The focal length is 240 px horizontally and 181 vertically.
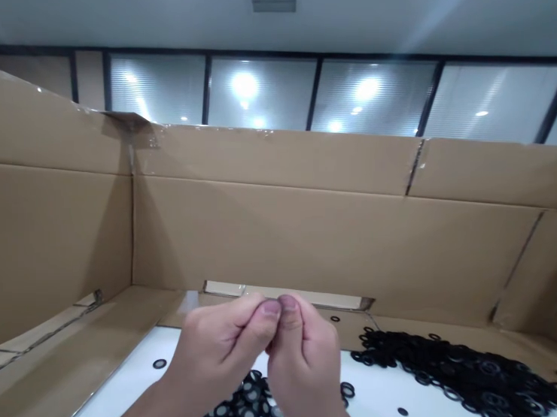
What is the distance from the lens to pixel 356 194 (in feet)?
2.084

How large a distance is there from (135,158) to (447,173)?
800 mm

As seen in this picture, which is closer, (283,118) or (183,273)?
(183,273)

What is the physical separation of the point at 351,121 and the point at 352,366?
3.632 meters

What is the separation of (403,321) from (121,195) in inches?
35.86

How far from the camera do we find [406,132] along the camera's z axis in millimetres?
2705

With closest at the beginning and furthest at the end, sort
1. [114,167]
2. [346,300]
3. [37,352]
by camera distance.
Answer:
[37,352] → [114,167] → [346,300]

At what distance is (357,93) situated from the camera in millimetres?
3213

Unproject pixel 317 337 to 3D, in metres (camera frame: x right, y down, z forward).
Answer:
(0.028, 0.123, 0.159)

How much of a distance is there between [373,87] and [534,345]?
10.380ft

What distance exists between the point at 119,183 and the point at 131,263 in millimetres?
326

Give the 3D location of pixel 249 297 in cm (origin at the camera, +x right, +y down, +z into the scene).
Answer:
(-2.2, 8.7, 16.4)

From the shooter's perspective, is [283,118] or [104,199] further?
[283,118]

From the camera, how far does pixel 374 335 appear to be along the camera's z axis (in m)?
0.555

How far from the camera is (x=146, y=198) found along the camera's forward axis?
2.116 ft

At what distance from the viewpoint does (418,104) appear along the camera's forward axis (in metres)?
2.516

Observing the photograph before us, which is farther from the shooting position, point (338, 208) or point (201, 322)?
point (338, 208)

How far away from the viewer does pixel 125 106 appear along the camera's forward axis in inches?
109.80

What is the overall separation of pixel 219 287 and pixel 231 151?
528 millimetres

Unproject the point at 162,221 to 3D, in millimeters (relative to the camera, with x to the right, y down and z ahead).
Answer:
(-337, 52, 655)

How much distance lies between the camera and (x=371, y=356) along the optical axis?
0.483 m

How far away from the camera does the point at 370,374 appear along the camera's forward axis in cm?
43.9

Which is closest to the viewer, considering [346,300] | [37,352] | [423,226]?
[37,352]
